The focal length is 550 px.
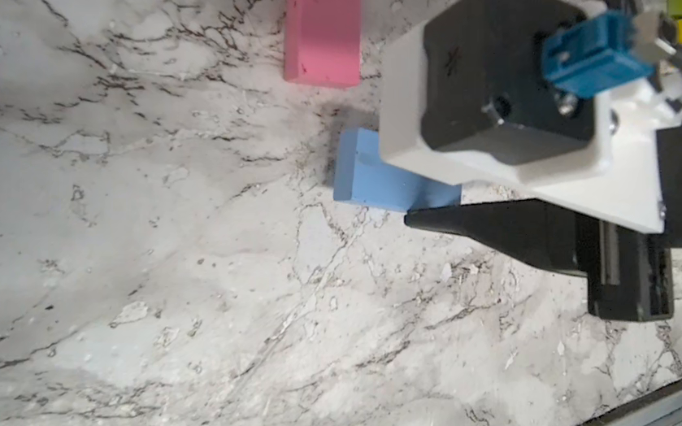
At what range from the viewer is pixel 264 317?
0.773 feet

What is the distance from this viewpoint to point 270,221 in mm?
232

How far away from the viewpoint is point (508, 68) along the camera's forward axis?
0.343 ft

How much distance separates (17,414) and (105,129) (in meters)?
0.092

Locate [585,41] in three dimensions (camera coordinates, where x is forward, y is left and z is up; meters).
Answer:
(0.099, -0.047, 0.031)

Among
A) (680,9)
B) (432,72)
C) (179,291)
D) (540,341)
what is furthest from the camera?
(680,9)

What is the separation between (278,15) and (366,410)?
17.1cm

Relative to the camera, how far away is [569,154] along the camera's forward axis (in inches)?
4.57

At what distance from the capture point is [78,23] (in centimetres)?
19.3

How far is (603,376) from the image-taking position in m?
0.346

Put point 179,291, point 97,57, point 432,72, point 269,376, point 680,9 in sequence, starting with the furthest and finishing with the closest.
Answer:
point 680,9, point 269,376, point 179,291, point 97,57, point 432,72

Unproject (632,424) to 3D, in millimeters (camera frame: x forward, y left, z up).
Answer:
(359, -193, -129)

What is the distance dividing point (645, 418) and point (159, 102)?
1.167 ft

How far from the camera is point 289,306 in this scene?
240mm

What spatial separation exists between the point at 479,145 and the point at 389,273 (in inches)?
6.12

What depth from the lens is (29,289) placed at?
0.196 m

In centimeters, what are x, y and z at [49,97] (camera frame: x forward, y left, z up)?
(19.2, 9.8, 3.8)

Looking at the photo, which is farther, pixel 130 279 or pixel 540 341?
pixel 540 341

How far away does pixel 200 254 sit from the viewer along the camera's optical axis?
221 millimetres

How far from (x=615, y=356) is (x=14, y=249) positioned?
334 mm

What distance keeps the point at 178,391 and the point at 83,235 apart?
66 millimetres

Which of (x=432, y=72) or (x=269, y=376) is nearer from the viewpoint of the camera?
(x=432, y=72)

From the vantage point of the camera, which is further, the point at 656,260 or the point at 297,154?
the point at 297,154
